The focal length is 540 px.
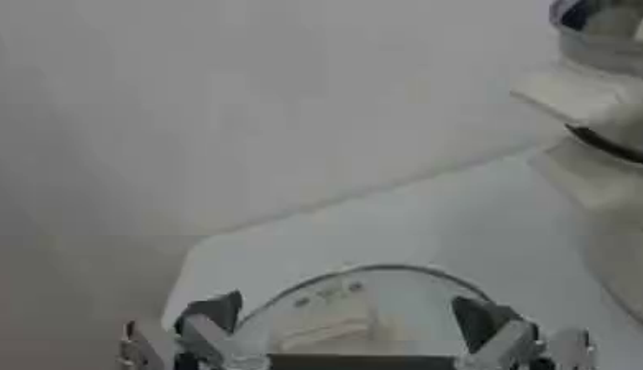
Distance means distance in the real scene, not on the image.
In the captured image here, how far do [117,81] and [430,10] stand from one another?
15.16 inches

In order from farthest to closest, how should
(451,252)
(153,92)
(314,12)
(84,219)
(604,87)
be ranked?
1. (84,219)
2. (153,92)
3. (314,12)
4. (451,252)
5. (604,87)

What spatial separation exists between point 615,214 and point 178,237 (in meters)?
0.577

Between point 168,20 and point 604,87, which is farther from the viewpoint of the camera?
point 168,20

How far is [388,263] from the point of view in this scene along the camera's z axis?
0.556 m

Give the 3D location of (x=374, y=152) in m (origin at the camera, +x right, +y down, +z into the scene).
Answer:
(0.067, -0.042, 0.691)

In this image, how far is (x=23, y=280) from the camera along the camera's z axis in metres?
0.813

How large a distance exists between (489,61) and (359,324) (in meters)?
0.352

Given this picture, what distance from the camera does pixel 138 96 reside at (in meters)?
0.672

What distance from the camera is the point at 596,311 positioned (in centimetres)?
42.1

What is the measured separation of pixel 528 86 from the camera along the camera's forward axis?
1.147 feet

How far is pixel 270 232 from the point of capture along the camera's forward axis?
71.1cm

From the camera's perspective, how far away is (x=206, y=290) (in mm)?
637

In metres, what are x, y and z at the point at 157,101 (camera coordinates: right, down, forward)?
(-0.205, -0.105, 0.674)

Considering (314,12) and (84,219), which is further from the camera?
(84,219)

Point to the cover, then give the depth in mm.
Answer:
(324,308), 512 mm

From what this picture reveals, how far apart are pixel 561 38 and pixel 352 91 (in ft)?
1.075

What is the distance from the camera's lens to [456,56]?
0.632 metres
